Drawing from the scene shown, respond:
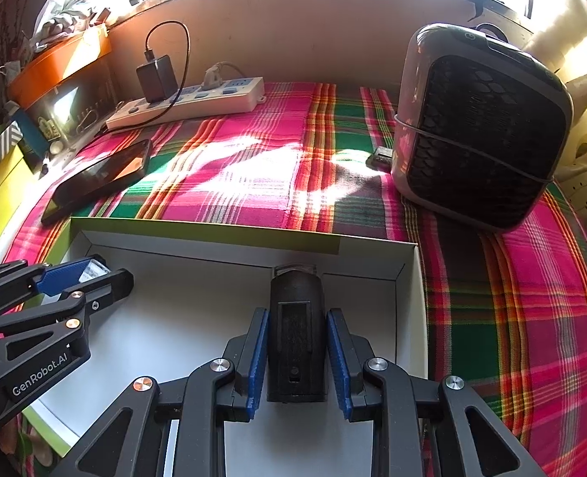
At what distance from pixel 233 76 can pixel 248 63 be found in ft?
0.208

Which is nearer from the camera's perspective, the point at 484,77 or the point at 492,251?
the point at 484,77

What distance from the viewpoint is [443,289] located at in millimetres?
136

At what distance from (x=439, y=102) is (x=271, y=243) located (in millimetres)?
122

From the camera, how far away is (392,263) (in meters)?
0.125

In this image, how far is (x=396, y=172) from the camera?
16.7cm

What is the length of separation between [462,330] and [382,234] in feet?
0.264

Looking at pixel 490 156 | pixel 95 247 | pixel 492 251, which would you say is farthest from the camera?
pixel 95 247

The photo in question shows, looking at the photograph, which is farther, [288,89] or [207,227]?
[288,89]

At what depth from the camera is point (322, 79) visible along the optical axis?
371 millimetres

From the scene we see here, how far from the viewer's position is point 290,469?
0.272 ft

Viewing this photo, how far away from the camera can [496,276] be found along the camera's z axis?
0.136 m

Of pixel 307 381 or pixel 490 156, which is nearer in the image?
pixel 307 381

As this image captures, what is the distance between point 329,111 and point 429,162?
0.592ft

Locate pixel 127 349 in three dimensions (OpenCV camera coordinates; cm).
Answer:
(-10.0, 6.5, 12.0)

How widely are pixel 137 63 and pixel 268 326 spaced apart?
58.2 cm

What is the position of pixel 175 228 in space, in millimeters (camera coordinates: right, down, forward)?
(-67, -6, 134)

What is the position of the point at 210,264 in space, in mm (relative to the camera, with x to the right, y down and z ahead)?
(-51, 15, 153)

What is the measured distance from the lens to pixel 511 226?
134 millimetres

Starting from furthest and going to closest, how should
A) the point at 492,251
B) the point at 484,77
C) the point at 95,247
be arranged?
the point at 95,247 → the point at 492,251 → the point at 484,77

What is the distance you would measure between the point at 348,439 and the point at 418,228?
14.0 centimetres

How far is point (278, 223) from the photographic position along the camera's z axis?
0.564ft

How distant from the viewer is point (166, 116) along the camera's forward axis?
0.297 metres
